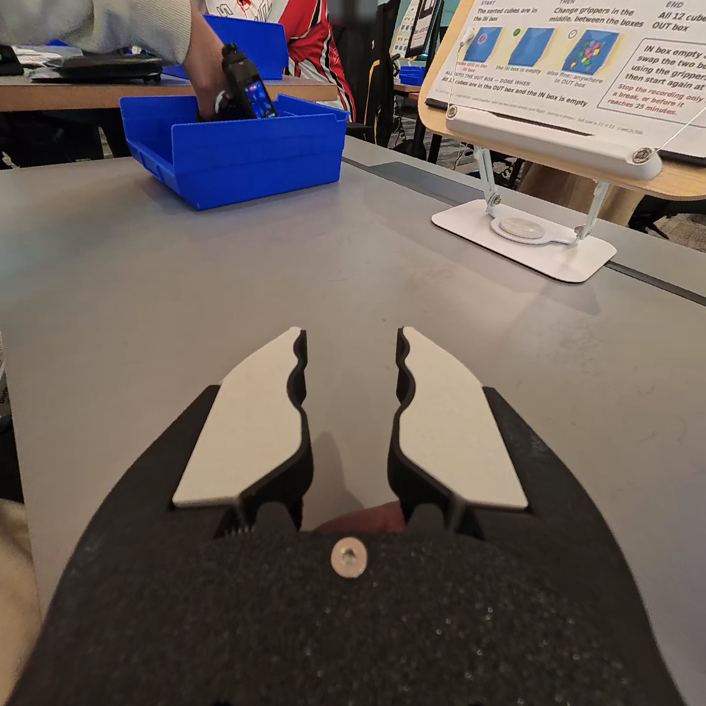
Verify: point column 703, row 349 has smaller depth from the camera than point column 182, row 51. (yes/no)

yes

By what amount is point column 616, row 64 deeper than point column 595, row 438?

5.2 cm

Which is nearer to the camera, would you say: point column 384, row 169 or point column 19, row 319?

point column 19, row 319

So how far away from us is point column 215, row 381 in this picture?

22.2 cm

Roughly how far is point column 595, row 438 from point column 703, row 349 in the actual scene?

19.3 cm

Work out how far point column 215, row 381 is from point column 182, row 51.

47.5 cm

